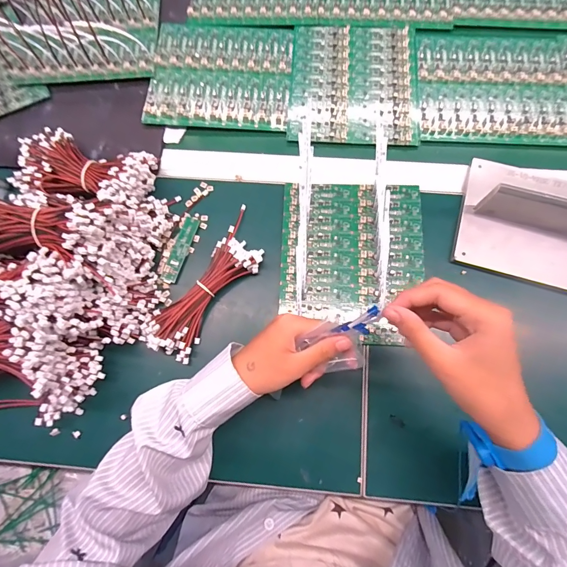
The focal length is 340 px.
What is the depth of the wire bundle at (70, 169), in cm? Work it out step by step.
Endpoints: (7, 179), (156, 176)
Real span ~ 18.5 cm
Apparent span = sqrt((156 - 7)**2 + (179 - 176)**2) = 149 px
Distance from the camera = focal length * real span / apparent span = 340 * 18.5 / 149 = 42.2 cm
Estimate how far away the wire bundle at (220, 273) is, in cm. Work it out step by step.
Endpoints: (245, 208), (147, 336)
Real span ~ 18.5 cm
Apparent span = sqrt((245 - 147)**2 + (336 - 208)**2) = 161 px
Distance from the camera = focal length * real span / apparent span = 340 * 18.5 / 161 = 39.1 cm
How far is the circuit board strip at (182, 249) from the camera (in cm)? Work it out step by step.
Endpoints: (193, 216), (166, 283)
Real span ~ 8.8 cm
Apparent span = sqrt((193 - 166)**2 + (283 - 216)**2) = 72 px
Distance from the camera = focal length * real span / apparent span = 340 * 8.8 / 72 = 41.6 cm
